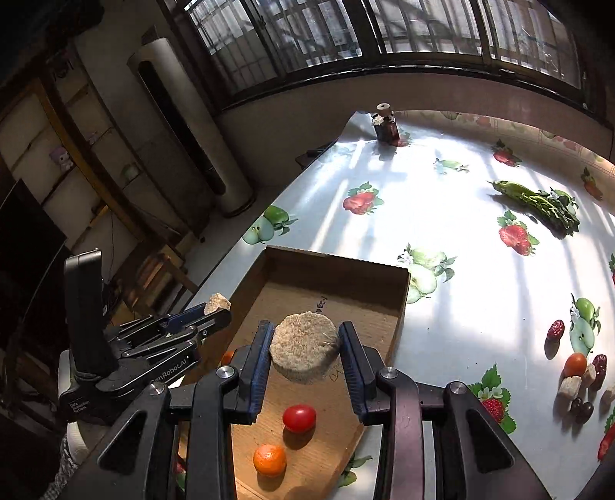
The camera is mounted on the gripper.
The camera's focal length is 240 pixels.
How far into the scene is the point at (338, 431), counting from the camera? Measure in m. 0.185 m
In terms of distance to the camera, which is greater: the point at (127, 206) or the point at (285, 65)? the point at (127, 206)
Let me know how far beyond the point at (257, 222) the point at (283, 103) sits along the viewing direction. Measure in m. 0.833 m
Which one's nearer, the point at (268, 231) or the point at (134, 248)? the point at (268, 231)
What is the distance between the point at (268, 231) and the point at (283, 103), measured point to point? Measure in m. 1.276 m
need distance the point at (257, 222) to the point at (338, 431)
Measure in m. 0.334 m
Straight-line distance, the point at (127, 206) to the point at (285, 65)? Measure in m. 1.539 m
